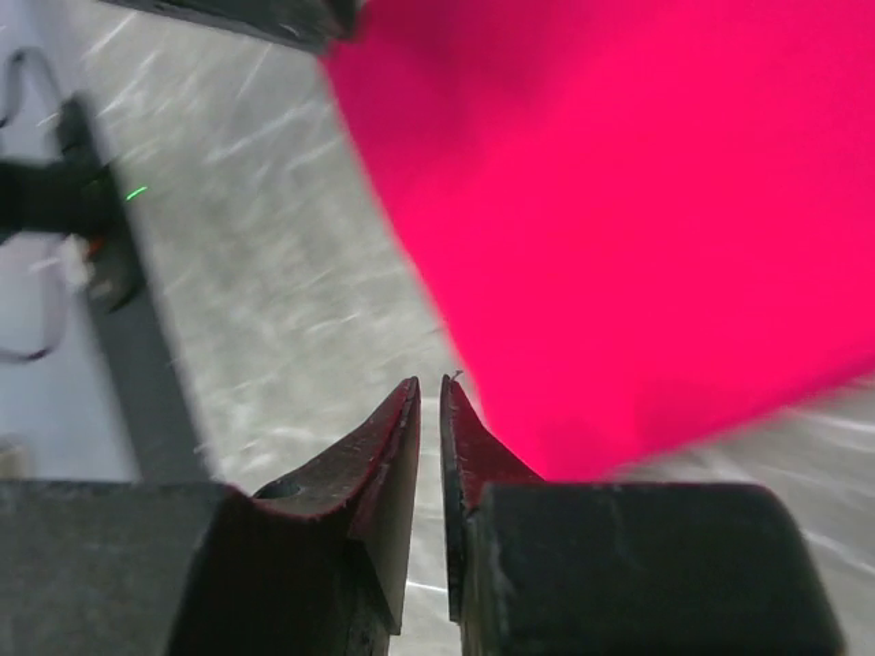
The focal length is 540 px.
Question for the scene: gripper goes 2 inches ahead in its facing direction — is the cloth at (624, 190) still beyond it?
yes
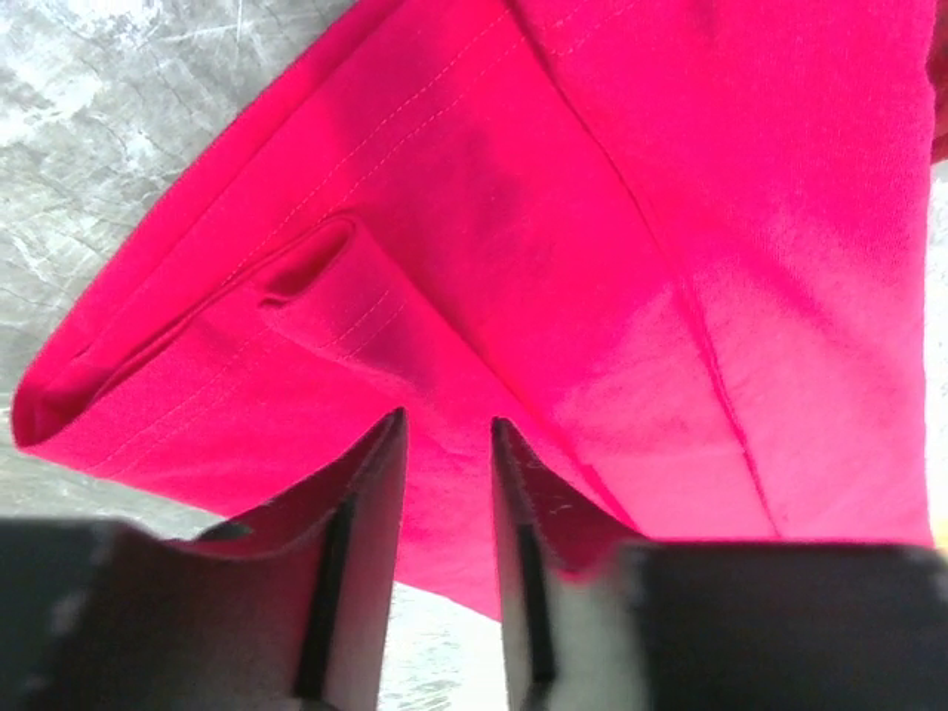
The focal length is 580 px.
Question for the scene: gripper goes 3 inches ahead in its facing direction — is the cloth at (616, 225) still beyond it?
no
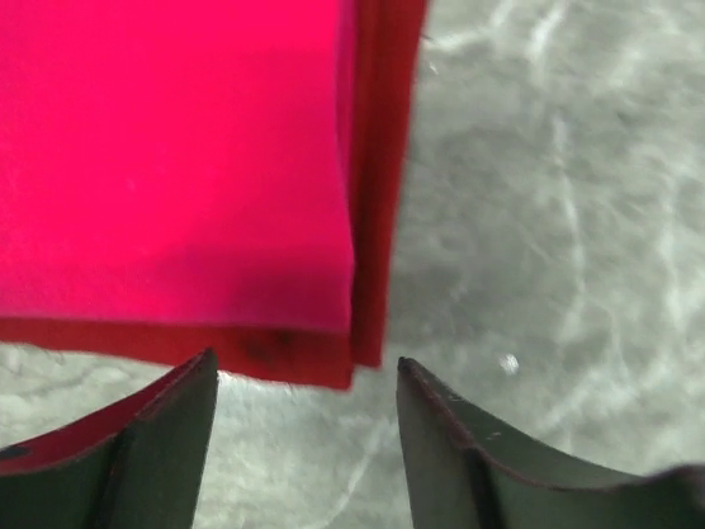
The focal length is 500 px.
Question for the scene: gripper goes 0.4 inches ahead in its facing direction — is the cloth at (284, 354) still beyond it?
yes
